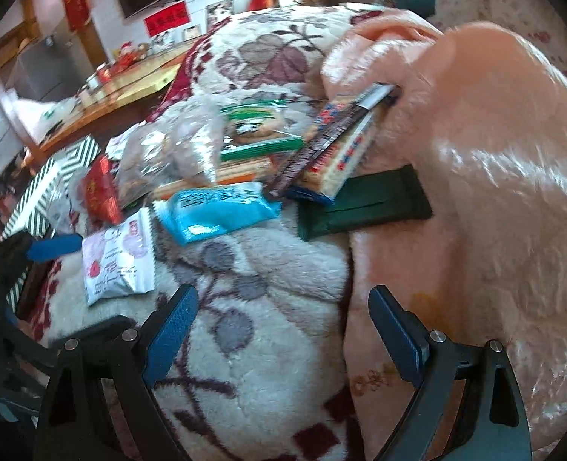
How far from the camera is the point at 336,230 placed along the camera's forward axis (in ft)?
0.504

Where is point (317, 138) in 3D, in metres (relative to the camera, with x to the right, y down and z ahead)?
(0.024, -0.065, 0.155)

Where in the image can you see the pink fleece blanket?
[493,162]

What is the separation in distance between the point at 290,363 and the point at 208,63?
1.589 feet

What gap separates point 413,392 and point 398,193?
126mm

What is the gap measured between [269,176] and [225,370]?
13.8 cm

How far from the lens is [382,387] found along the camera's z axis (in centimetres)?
9.2

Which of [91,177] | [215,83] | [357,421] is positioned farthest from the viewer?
[215,83]

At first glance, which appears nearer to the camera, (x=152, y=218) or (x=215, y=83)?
(x=152, y=218)

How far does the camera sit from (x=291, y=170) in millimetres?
154

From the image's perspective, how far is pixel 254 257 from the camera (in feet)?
0.476

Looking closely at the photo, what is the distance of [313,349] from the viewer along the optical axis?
0.121m

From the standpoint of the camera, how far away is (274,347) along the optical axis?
0.400 ft

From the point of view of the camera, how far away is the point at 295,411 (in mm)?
100

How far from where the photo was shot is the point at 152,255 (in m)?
0.140

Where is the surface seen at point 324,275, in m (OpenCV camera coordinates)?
(0.025, 0.027, 0.138)

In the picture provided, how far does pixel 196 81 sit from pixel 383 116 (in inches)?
15.18

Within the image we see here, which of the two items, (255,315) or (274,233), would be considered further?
(274,233)
